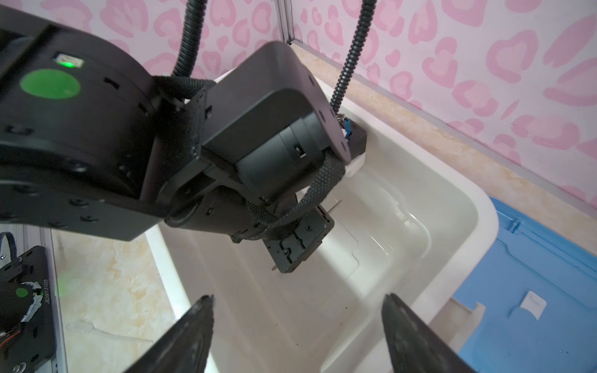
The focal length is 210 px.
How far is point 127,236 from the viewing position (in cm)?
10.5

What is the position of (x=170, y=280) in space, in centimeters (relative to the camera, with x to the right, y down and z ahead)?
(-9.8, 6.8, 16.2)

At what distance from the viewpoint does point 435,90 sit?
0.418 m

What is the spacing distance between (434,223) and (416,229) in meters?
0.029

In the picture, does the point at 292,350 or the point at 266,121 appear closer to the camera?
the point at 266,121

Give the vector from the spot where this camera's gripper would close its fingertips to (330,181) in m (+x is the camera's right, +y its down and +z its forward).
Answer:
(0.017, -0.053, 0.008)

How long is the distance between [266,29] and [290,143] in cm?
69.1

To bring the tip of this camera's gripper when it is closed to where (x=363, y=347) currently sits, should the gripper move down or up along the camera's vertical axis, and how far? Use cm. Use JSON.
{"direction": "down", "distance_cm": 5.2}

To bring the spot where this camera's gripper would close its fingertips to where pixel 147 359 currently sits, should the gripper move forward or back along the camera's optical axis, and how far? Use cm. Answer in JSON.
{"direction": "back", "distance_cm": 3.4}

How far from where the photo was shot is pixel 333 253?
31.9cm

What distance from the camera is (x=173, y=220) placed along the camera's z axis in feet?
0.397

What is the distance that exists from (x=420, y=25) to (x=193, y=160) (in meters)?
0.472

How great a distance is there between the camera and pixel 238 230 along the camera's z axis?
15.6cm

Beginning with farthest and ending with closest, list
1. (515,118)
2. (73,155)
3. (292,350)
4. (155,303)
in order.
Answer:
(515,118) > (155,303) > (292,350) > (73,155)

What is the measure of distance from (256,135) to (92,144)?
6.1 centimetres

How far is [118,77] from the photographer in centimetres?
9.7

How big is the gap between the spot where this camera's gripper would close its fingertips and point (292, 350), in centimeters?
22.9

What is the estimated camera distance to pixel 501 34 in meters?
0.304

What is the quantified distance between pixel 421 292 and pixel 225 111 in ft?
0.523

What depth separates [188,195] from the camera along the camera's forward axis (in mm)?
114

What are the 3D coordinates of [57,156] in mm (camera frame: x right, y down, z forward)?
(-79, -9, 69)

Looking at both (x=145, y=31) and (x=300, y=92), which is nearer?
(x=300, y=92)

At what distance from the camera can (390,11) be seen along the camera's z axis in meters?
0.405

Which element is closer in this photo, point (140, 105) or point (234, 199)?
point (140, 105)

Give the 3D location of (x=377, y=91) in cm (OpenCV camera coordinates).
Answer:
(18.6, -20.5, 48.3)

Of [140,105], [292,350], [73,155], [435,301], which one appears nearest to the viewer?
[73,155]

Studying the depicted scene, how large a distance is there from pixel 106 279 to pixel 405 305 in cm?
46.2
